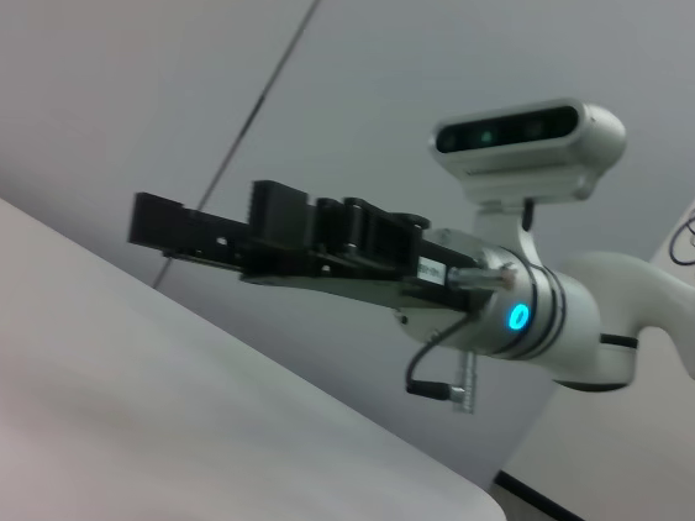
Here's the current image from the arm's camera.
Question: what is distance of the point at (77,47) to the camera
(Unit: mm) A rough figure will do. Format: JSON
Answer: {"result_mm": 708}

Question: what is distance of the point at (249,59) to the camera
(Unit: mm) A rough figure will do. Format: JSON
Answer: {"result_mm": 701}

Question: what is distance of the point at (294,315) to the camera
(Unit: mm) A rough figure will do. Format: JSON
Answer: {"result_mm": 751}

Question: what is distance of the point at (243,478) to the camera
(Unit: mm) A rough figure will do. Format: JSON
Answer: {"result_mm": 503}

Question: what is distance of the point at (565,229) to the camera
(Unit: mm) A rough figure will do. Format: JSON
Answer: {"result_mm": 712}

Question: what is distance of the point at (541,459) to the camera
(Unit: mm) A rough figure will do. Format: JSON
Answer: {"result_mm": 2388}

